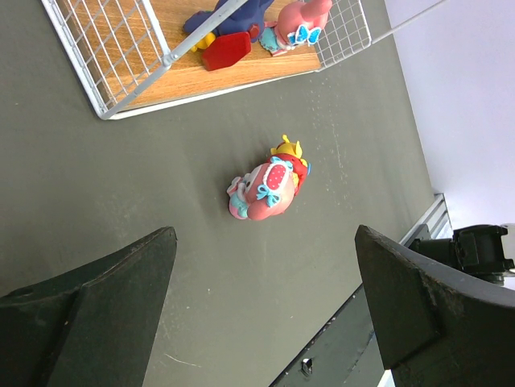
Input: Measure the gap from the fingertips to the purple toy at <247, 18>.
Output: 6.2 in
